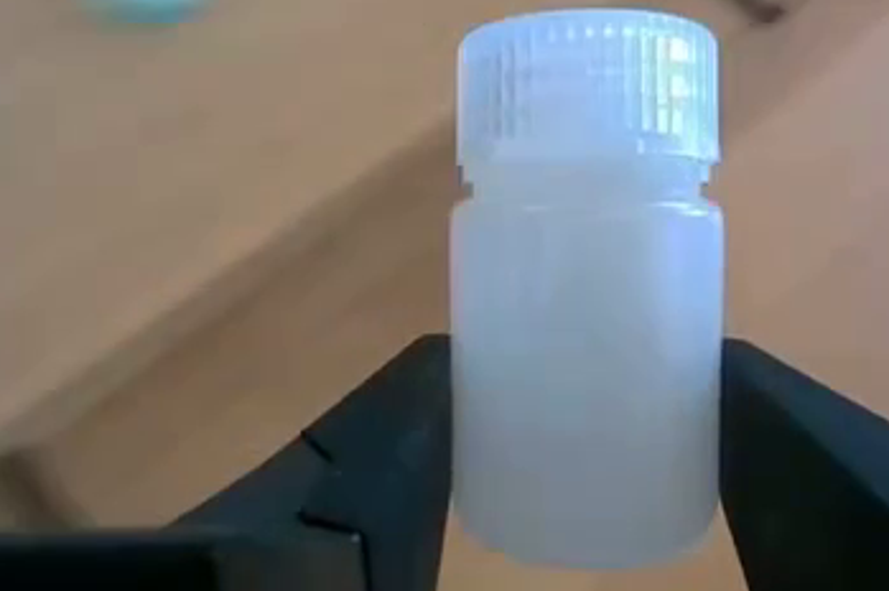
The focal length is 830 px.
I'm curious how long the white cap at <587, 82> is. No need to be exact.

3 centimeters, roughly.

How big is the whitish medicine bottle at <587, 220> along its longest side? No need to be exact.

Best guess, 6 centimeters.

Is the whitish medicine bottle at <587, 220> more than 5.1 centimeters wide, edge to edge? Return a boolean.

false

What's the depth of the whitish medicine bottle at <587, 220> in this frame? No need to be exact.

It's about 9 centimeters away.

